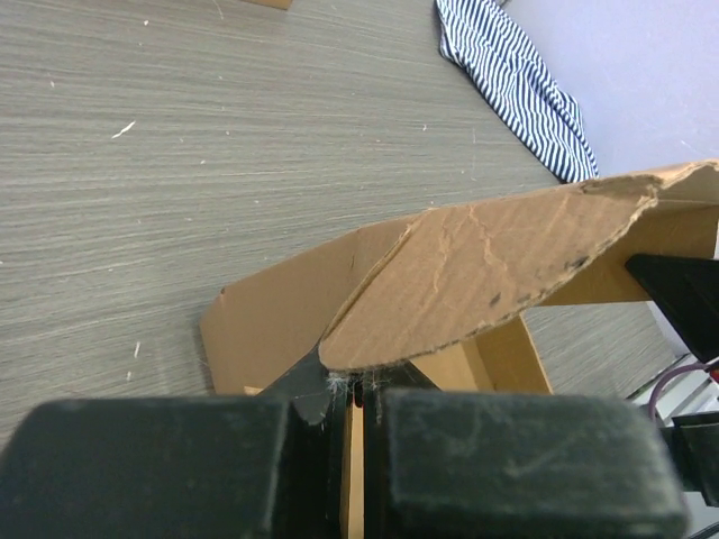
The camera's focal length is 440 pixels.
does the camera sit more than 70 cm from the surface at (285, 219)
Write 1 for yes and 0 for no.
0

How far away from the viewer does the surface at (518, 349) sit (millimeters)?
394 mm

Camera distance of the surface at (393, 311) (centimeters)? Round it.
10 cm

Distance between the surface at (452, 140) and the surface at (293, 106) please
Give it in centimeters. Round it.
22 cm

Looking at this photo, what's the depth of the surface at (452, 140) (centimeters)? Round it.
57 cm

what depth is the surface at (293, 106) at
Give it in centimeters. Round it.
44 cm

